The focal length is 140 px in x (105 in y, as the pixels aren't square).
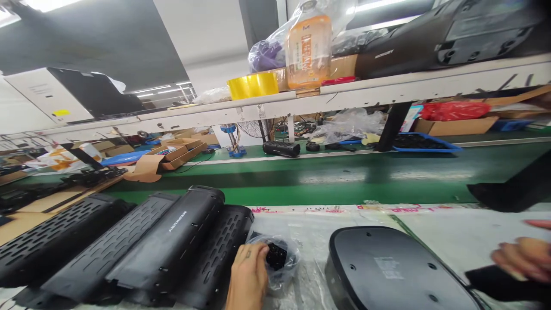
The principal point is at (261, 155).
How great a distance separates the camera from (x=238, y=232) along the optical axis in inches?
13.29

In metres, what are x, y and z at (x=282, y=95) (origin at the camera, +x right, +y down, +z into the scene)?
(0.040, -0.153, 0.259)

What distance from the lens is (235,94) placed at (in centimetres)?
28.7

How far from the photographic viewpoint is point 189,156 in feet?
3.405

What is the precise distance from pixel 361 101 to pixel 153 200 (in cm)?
56.1

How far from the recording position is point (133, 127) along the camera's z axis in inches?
13.25

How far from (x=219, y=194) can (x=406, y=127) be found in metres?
1.300

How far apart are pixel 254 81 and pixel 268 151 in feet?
2.135

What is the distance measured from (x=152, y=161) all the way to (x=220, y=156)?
17.22 inches

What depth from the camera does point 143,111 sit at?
1.057 ft

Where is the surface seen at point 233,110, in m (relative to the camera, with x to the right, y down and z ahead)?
(-0.058, -0.128, 0.286)

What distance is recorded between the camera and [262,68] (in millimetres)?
382

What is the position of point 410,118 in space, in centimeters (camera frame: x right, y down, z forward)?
(95.8, -32.1, 86.5)

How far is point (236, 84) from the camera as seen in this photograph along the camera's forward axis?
0.897ft

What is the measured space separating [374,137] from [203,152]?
3.957ft

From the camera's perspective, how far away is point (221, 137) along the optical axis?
2155 millimetres

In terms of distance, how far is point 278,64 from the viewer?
40.1 centimetres

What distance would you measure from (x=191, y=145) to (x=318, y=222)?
3.597 feet
